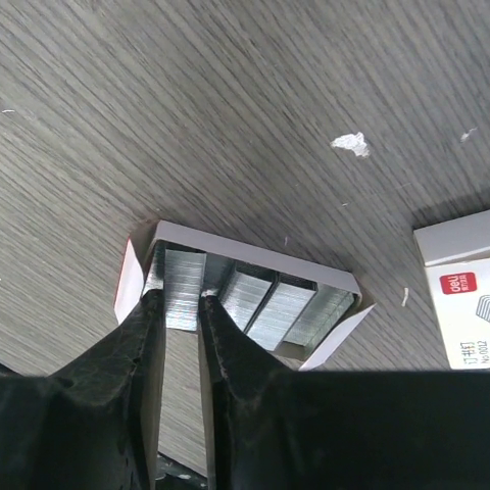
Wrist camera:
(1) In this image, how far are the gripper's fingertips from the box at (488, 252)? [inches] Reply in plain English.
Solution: The box at (488, 252) sits 3.5 inches from the gripper's fingertips.
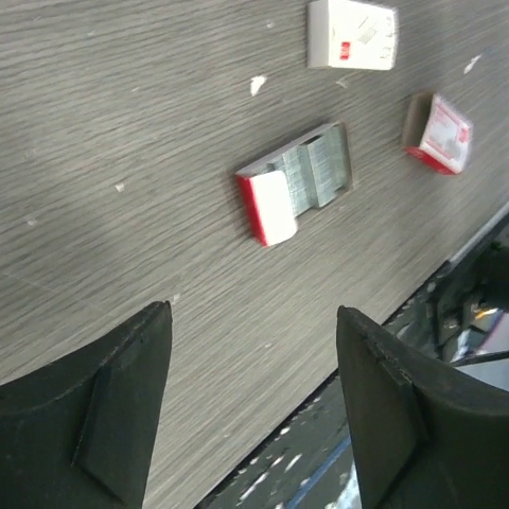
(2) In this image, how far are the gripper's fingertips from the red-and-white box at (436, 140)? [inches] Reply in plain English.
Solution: The red-and-white box at (436, 140) sits 8.6 inches from the gripper's fingertips.
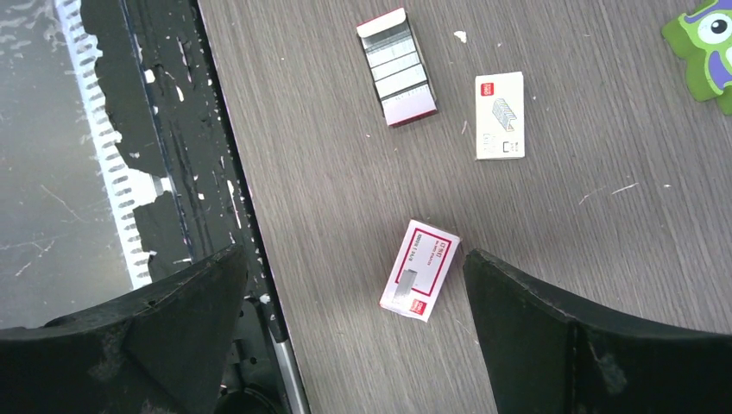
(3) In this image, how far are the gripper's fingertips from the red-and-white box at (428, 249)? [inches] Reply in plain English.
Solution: The red-and-white box at (428, 249) sits 4.8 inches from the gripper's fingertips.
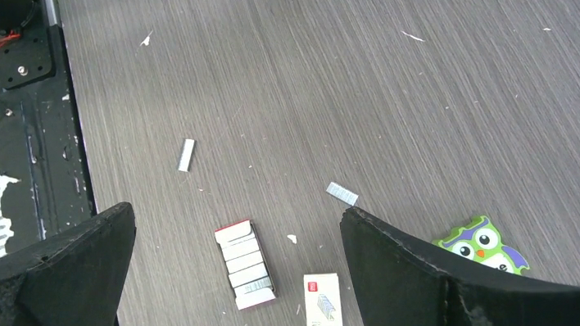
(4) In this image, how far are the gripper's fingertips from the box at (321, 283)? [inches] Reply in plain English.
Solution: The box at (321, 283) sits 7.7 inches from the gripper's fingertips.
